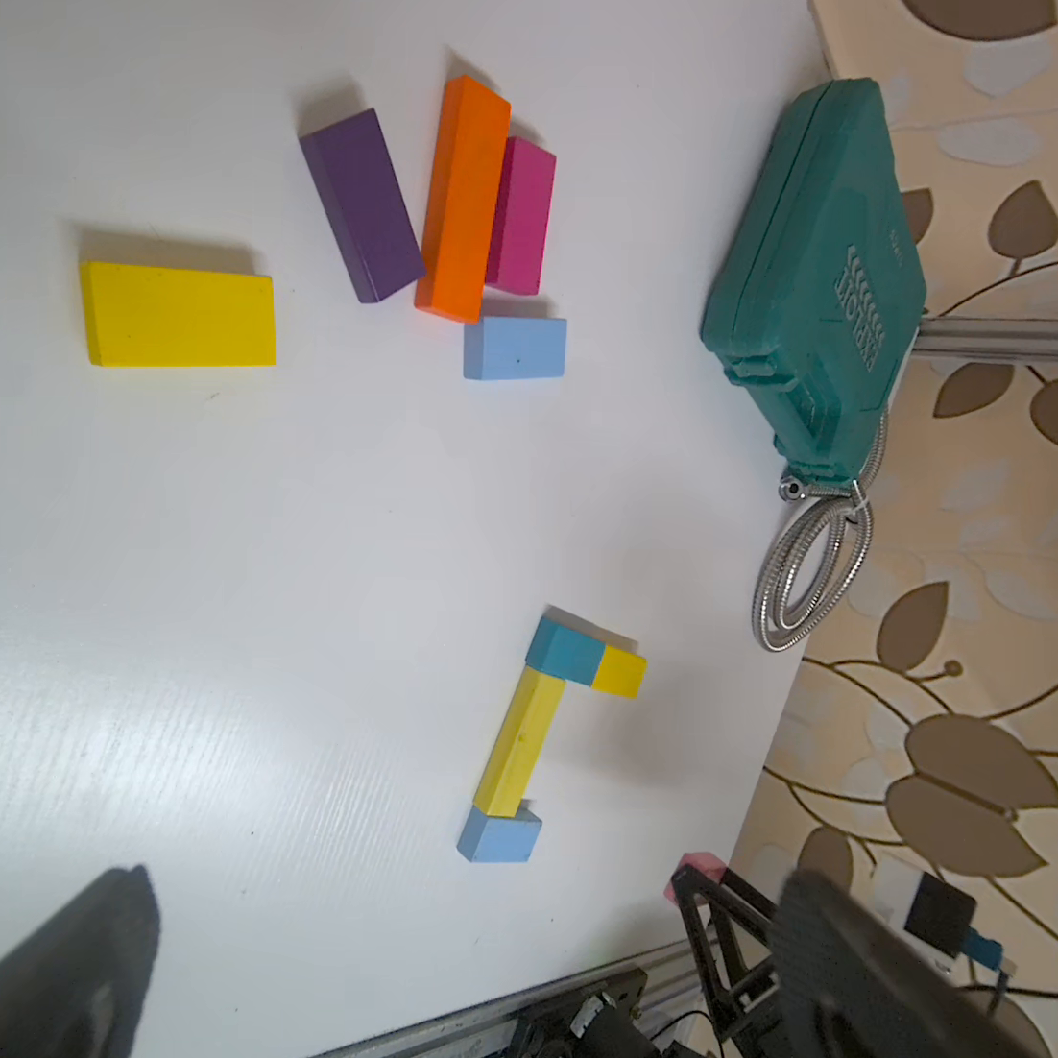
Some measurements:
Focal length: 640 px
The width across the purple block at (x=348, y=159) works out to 1.2 inches.
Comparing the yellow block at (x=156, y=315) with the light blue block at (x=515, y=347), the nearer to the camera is the yellow block.
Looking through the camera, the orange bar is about 10.8 inches away.
